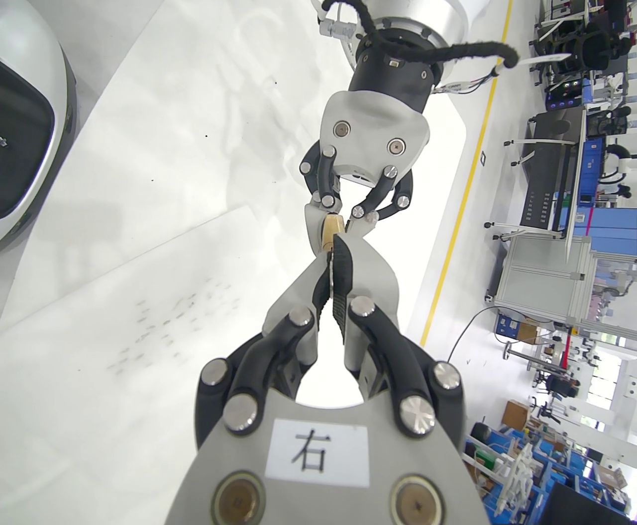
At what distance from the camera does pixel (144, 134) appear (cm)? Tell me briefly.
The camera is separated from pixel (144, 134) by 22.6 cm.

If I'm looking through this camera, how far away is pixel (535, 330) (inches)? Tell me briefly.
Measured from the camera, pixel (535, 330) is 113.6 in away.

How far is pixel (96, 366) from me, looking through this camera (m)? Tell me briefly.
In camera coordinates, pixel (96, 366) has a depth of 0.218 m.

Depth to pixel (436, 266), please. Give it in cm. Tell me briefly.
The distance from the camera to pixel (436, 266) is 202.8 cm.

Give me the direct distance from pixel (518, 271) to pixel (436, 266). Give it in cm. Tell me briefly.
The distance separating pixel (518, 271) and pixel (436, 266) is roughly 144.5 cm.

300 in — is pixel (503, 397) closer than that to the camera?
Yes.

